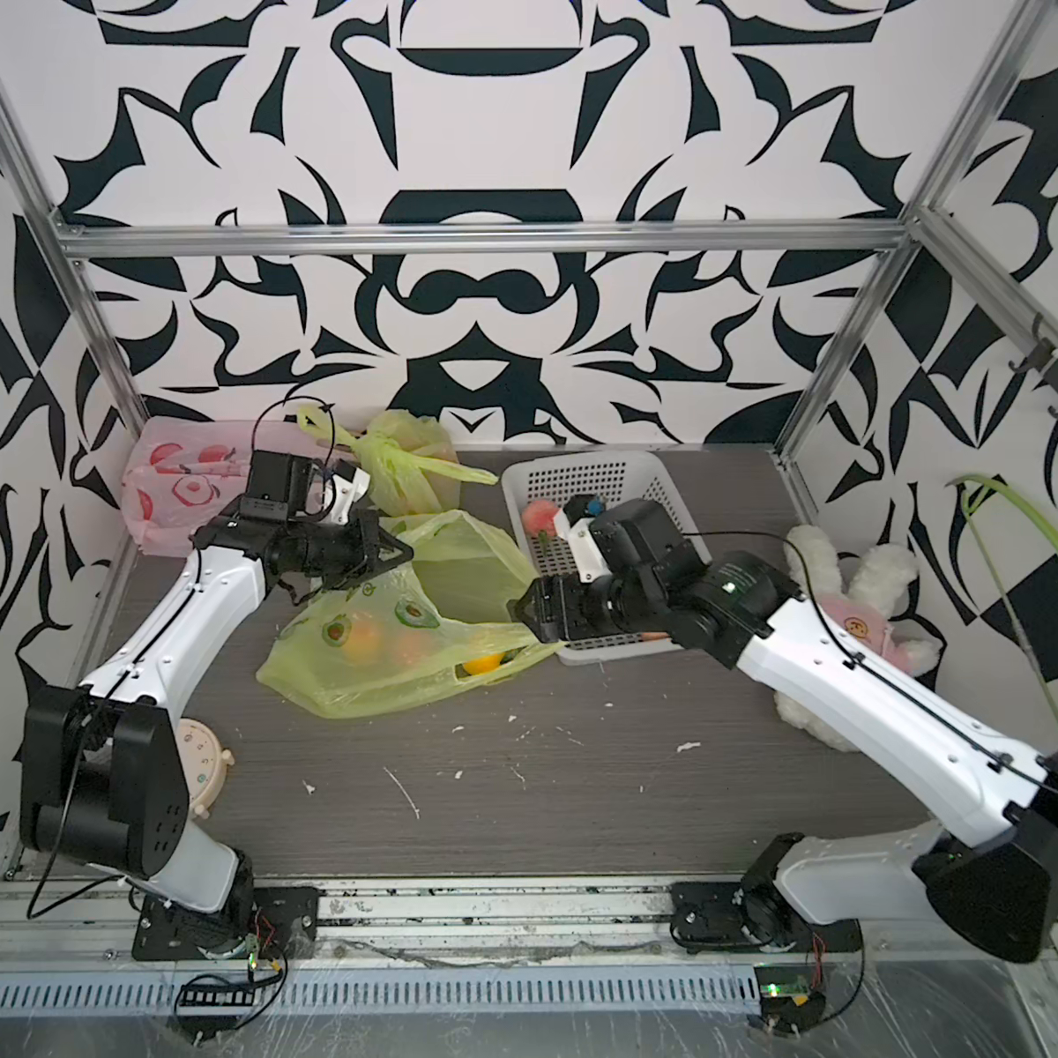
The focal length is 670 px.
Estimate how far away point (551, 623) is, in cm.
67.9
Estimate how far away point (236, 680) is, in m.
0.925
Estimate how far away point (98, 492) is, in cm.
109.1
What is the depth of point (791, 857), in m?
0.648
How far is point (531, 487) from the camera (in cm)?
108.5
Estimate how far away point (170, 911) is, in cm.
64.4
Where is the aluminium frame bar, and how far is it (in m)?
(374, 239), 0.959 m
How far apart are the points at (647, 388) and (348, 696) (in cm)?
74.3
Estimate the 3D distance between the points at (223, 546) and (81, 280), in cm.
63.6
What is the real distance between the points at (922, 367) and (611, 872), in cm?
80.0
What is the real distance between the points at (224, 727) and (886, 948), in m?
0.821
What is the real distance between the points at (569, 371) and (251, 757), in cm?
78.6
